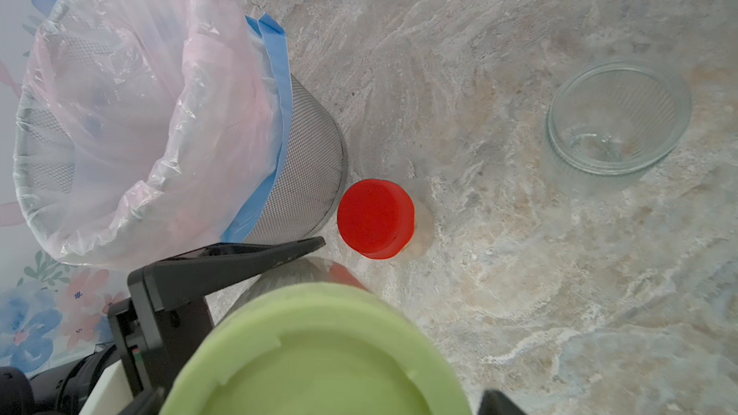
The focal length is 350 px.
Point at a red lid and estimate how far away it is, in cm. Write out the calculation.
Location: (377, 206)
Opposite edges: (337, 219), (414, 219)
Size in the image = 414 - 337 = 77 px
Real size ~ 7.2 cm
Depth = focal length * real size / size in the image = 350 * 7.2 / 77 = 32.7 cm
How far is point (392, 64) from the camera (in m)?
0.476
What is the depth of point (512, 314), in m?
0.366
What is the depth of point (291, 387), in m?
0.081
